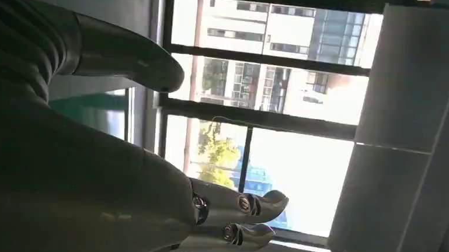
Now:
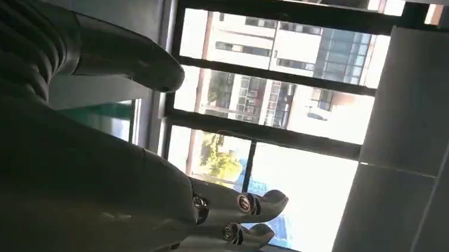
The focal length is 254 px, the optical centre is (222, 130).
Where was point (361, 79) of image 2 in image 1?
[355, 60]
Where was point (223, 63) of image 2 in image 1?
[216, 49]
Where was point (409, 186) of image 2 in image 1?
[404, 164]
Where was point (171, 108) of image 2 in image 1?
[166, 98]
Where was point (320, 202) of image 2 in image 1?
[318, 184]
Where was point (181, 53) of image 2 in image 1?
[173, 41]
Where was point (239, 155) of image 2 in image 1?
[236, 142]
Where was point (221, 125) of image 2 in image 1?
[217, 113]
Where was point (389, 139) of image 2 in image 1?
[384, 119]
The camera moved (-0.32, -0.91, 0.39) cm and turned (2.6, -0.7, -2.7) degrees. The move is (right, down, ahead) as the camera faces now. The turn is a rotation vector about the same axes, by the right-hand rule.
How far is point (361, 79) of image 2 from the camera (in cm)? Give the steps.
Same point in image 1: (355, 60)
Lens distortion: small
With the camera's turn undone = (355, 60) rotated by (-2.6, 0.7, 2.7) degrees = (360, 78)
Disparity in x = 360 - 361 = -1 px, too small to triangulate
Depth ~ 203.7 cm
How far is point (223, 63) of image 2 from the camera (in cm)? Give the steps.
Same point in image 1: (216, 49)
Lens distortion: small
With the camera's turn undone = (216, 49) rotated by (-2.6, 0.7, 2.7) degrees = (223, 61)
Disparity in y = 61 - 63 = -2 px, too small to triangulate
Depth ~ 217.1 cm
